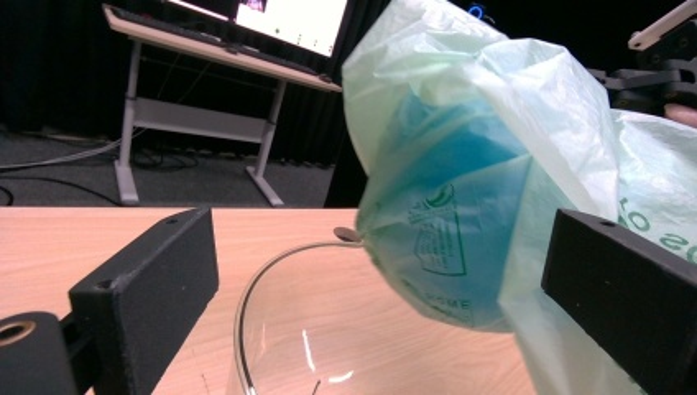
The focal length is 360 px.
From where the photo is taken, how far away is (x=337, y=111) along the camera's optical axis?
2.811 m

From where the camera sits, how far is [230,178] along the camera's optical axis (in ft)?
7.381

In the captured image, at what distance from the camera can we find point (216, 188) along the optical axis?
206.4 centimetres

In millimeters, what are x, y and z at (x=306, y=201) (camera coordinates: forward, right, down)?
(2395, -282, 25)

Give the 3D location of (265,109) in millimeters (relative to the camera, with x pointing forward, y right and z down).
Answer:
(2371, -553, -587)

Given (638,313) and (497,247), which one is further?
(497,247)

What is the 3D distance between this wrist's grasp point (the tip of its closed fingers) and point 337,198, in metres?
1.791

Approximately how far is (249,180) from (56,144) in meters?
1.010

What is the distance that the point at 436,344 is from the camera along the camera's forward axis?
422 millimetres

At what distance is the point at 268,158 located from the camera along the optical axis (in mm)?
2766

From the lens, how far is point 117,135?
80.21 inches

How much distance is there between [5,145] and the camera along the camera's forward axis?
166.0 centimetres

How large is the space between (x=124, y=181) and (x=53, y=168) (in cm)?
31.0

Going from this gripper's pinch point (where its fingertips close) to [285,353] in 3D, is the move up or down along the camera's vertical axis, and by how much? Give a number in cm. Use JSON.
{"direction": "down", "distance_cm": 14.0}

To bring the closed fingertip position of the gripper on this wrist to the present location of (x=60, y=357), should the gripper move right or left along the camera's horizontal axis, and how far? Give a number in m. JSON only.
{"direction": "left", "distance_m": 0.049}

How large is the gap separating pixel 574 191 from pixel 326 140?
111.94 inches

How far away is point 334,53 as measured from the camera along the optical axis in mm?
2412

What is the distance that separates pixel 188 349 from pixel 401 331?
0.766 ft

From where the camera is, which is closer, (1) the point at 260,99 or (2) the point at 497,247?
(2) the point at 497,247

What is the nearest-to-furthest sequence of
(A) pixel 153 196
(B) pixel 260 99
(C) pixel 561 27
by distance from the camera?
(C) pixel 561 27, (A) pixel 153 196, (B) pixel 260 99

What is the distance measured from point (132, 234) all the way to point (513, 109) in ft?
1.388

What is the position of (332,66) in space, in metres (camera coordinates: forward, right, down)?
(2.433, -0.108, -0.894)

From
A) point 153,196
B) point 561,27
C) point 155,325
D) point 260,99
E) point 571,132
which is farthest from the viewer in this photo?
point 260,99

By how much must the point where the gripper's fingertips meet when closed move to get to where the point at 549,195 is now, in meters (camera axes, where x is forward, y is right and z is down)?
(0.017, 0.064, -0.008)

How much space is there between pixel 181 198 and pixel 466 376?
176.7 centimetres

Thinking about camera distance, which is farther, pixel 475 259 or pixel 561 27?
pixel 561 27

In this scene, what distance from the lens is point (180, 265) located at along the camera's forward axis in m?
0.074
